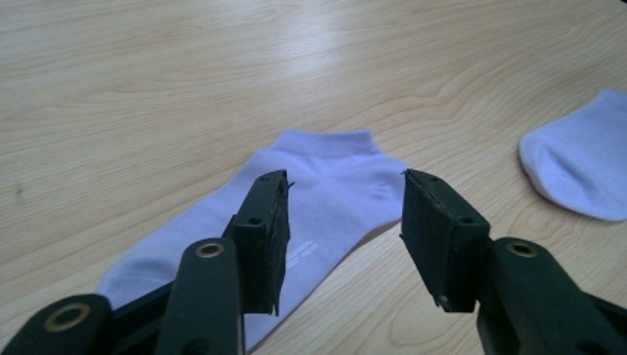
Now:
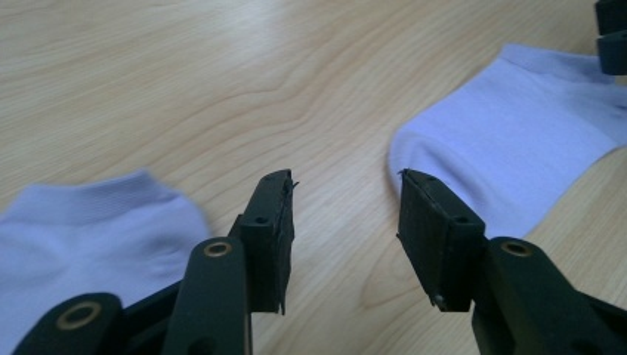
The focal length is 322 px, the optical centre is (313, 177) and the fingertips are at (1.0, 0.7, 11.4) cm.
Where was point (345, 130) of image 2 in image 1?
[485, 131]
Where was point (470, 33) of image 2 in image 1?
[572, 78]
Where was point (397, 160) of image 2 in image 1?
[528, 154]
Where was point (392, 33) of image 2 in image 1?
[512, 70]
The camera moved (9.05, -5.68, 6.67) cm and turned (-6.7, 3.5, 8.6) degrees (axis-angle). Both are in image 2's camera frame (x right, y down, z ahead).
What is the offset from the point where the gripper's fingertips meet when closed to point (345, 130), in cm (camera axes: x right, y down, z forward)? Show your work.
Same point in image 1: (485, 131)
Lens distortion: small
Corrected for the turn = (485, 131) rotated by (6.7, -3.5, -8.6) degrees = (453, 70)
Parallax in x = 453 − 345 = 108 px
Pixels from centre = 453 − 313 = 140 px
Depth = (focal length × move right − pixels from centre × move ahead) ÷ parallax = (322 × 9.05 − 140 × 6.67) ÷ 108 = (2914.1 − 933.8) ÷ 108 = 1980.3 ÷ 108 = 18.3 cm
Right of the camera = (x − centre x) × depth ÷ focal length = (345 − 313) × 18.3 ÷ 322 = 1.8 cm
Down from the camera = (y − centre y) × depth ÷ focal length = (130 − 177) × 18.3 ÷ 322 = -2.7 cm
Offset = (right, down, depth) − fingertips = (1.8, -2.7, 18.3) − (1.0, 0.7, 11.4) = (0.8, -3.4, 6.9) cm
Between the fingers? no
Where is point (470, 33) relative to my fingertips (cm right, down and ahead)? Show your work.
Same point in image 1: (572, 78)
Lens distortion: small
Corrected for the turn = (572, 78) rotated by (6.7, -3.5, -8.6) degrees = (533, 4)
Parallax in x = 533 − 470 = 63 px
Pixels from centre = 533 − 313 = 220 px
Depth = (focal length × move right − pixels from centre × move ahead) ÷ parallax = (322 × 9.05 − 220 × 6.67) ÷ 63 = (2914.1 − 1467.4) ÷ 63 = 1446.7 ÷ 63 = 23.0 cm
Right of the camera ≈ 11.3 cm
Down from the camera ≈ -10.4 cm
Offset = (right, down, depth) − fingertips = (11.3, -10.4, 23.0) − (1.0, 0.7, 11.4) = (10.3, -11.1, 11.6) cm
Between the fingers? no
